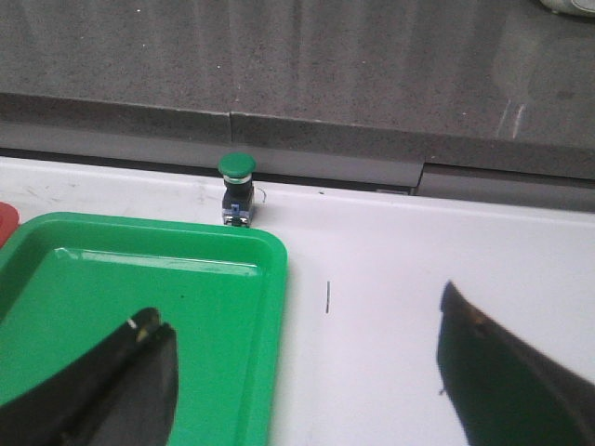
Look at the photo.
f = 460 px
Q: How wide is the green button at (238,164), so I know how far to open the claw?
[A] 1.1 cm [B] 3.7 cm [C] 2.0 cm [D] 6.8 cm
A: [B] 3.7 cm
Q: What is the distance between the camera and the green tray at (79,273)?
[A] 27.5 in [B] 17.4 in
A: [B] 17.4 in
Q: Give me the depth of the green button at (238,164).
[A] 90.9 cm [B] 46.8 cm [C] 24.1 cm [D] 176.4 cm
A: [B] 46.8 cm
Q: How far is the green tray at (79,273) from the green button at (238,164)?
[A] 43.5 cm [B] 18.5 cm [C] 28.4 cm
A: [B] 18.5 cm
